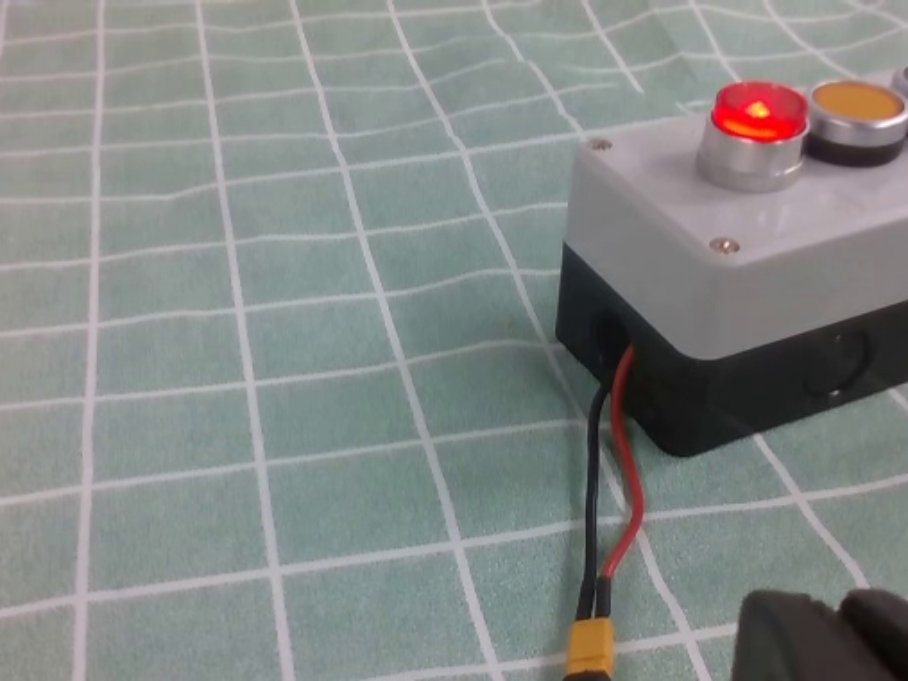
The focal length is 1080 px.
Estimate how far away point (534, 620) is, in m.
0.265
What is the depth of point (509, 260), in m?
0.380
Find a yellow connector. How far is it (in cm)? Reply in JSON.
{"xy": [591, 635], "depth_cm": 25.3}
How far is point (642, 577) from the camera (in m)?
0.276
